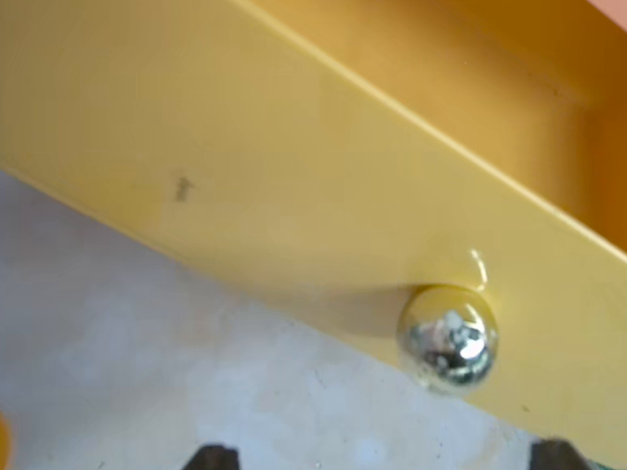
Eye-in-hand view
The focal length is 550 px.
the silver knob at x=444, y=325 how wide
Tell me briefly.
About 0.8 inches.
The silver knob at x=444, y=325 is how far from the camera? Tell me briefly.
Close to 4.6 inches.
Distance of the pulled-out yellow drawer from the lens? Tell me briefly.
Its depth is about 3.4 inches.
